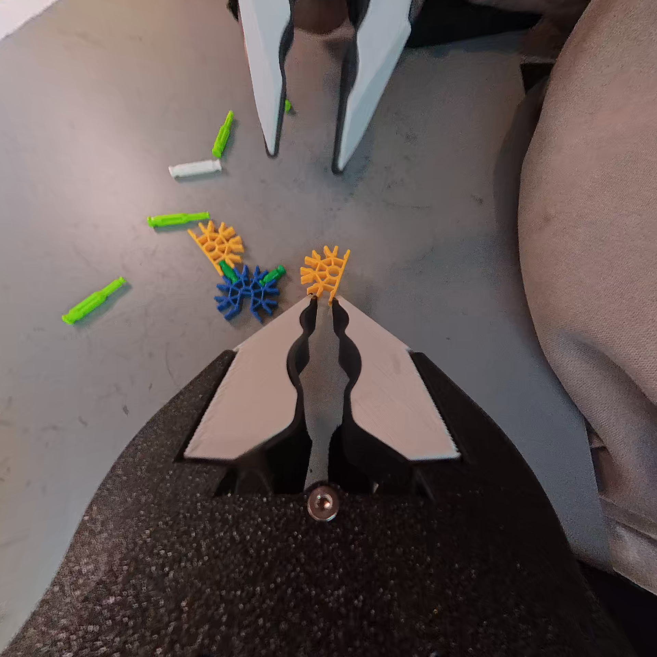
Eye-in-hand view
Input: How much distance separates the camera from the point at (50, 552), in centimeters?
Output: 13.2 centimeters
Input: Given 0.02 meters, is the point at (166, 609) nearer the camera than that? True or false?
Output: false
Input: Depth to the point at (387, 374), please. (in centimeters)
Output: 8.7 centimeters
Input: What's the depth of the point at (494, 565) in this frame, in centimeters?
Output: 4.4 centimeters
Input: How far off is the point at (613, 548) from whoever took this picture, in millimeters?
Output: 176 millimeters
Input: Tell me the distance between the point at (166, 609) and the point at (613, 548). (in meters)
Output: 0.266 meters
